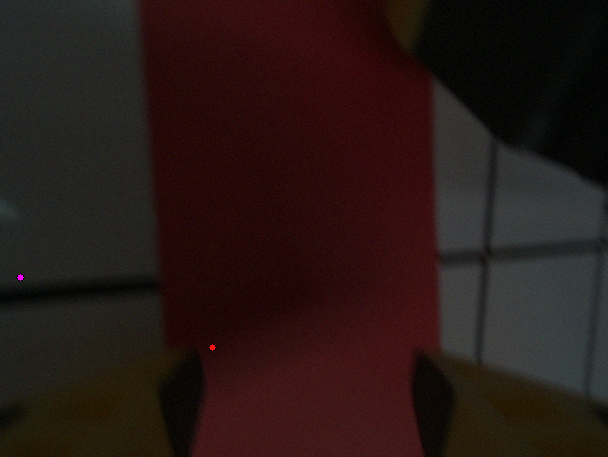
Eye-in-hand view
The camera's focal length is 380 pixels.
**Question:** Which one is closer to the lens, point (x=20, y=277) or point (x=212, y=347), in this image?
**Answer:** point (x=20, y=277)

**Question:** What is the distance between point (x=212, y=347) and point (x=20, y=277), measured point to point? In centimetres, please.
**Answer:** about 4.8 cm

